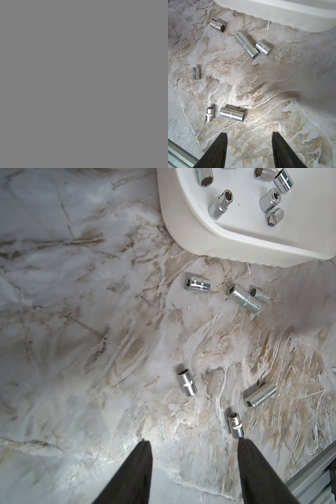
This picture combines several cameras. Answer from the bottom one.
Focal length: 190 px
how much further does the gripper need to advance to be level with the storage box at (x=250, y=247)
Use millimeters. Roughly 132 millimeters.
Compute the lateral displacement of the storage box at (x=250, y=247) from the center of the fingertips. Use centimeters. Right: 5.0 centimeters.
